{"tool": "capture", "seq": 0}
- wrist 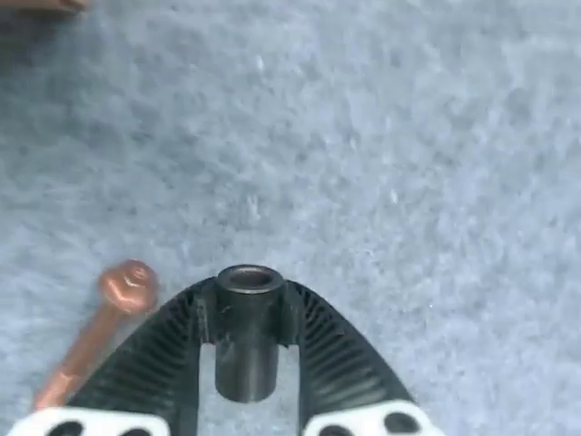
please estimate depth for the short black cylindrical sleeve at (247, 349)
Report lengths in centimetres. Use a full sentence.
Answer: The short black cylindrical sleeve at (247, 349) has a depth from the camera of 11.6 cm.
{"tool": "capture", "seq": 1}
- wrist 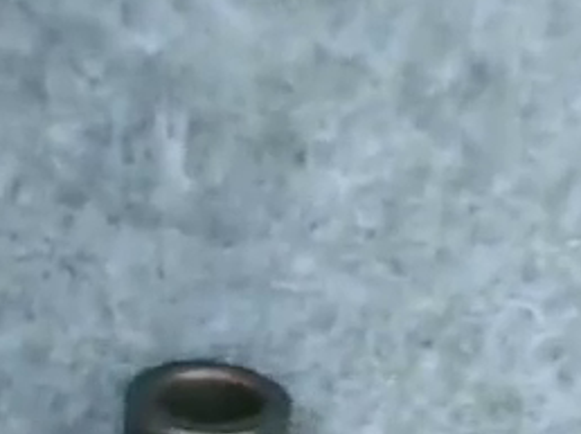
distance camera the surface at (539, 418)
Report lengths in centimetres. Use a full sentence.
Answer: Relative to the camera, the surface at (539, 418) sits at a depth of 11.6 cm.
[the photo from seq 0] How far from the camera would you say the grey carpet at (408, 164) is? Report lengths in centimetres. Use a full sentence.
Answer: Judging by eye, the grey carpet at (408, 164) is 13.7 cm from the camera.
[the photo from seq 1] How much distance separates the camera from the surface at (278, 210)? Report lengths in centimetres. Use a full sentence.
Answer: The surface at (278, 210) has a depth from the camera of 10.8 cm.
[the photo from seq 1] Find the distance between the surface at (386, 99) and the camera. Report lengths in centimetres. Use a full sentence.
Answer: Seen from the camera, the surface at (386, 99) lies at a depth of 10.5 cm.
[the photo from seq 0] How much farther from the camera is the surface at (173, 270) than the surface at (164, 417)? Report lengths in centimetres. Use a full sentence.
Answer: The distance from the camera to the surface at (173, 270) exceeds that to the surface at (164, 417) by 6.6 cm.
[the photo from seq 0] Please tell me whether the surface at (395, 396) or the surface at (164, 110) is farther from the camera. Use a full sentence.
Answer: For the surface at (395, 396) versus the surface at (164, 110), the deeper object is the surface at (164, 110).
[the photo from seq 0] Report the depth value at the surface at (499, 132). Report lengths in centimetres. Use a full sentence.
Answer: Relative to the camera, the surface at (499, 132) sits at a depth of 13.5 cm.
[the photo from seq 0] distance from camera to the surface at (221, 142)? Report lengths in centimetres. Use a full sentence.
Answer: The distance from the camera to the surface at (221, 142) comes out to 13.5 cm.
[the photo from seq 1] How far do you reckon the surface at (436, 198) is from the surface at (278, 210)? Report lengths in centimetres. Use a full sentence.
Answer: A straight line from the surface at (436, 198) to the surface at (278, 210) would be 1.7 cm long.
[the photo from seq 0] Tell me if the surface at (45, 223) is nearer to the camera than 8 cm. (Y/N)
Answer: N.
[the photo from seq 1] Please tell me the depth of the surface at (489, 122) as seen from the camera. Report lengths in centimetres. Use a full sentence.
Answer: The z-distance from the camera to the surface at (489, 122) is 10.6 cm.
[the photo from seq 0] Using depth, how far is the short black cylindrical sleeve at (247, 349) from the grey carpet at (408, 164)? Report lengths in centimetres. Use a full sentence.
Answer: As the crow flies, the short black cylindrical sleeve at (247, 349) to the grey carpet at (408, 164) is 7.9 cm.
